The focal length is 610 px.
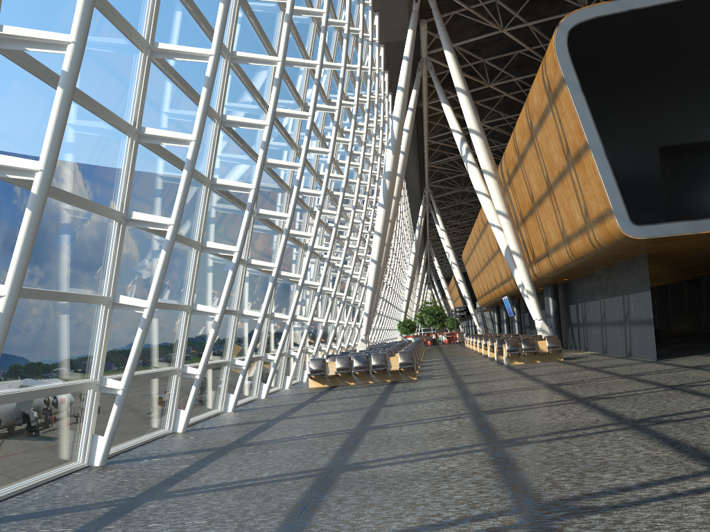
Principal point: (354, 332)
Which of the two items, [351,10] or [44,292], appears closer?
[44,292]

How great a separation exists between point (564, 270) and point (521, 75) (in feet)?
79.7

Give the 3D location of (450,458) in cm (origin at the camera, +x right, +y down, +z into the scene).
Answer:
(103, 137, 659)

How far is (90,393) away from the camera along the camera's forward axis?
8.08 m

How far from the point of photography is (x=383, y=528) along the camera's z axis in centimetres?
442

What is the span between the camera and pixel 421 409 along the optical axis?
431 inches

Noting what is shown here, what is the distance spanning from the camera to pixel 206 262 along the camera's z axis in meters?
11.3

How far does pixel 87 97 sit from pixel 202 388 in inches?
257

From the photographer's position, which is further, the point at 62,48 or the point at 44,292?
the point at 44,292

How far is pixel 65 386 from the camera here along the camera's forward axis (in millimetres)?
7348

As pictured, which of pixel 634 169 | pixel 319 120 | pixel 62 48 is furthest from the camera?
pixel 634 169

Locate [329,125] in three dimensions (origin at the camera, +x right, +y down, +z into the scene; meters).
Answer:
(-0.82, -6.72, 19.80)

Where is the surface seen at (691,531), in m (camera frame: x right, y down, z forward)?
(2.10, 1.25, 3.82)

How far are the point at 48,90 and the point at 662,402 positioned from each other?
30.0 ft

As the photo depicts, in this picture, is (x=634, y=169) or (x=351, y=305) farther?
(x=351, y=305)

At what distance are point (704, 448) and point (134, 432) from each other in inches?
305

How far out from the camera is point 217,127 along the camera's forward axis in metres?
10.7

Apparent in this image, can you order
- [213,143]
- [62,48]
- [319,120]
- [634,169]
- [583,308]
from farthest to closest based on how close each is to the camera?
[583,308] > [634,169] > [319,120] > [213,143] > [62,48]

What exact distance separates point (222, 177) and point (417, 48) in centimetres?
2068

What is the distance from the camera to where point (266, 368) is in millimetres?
16919

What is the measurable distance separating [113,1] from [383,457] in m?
6.18

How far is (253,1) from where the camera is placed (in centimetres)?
1152

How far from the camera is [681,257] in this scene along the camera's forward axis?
767 inches
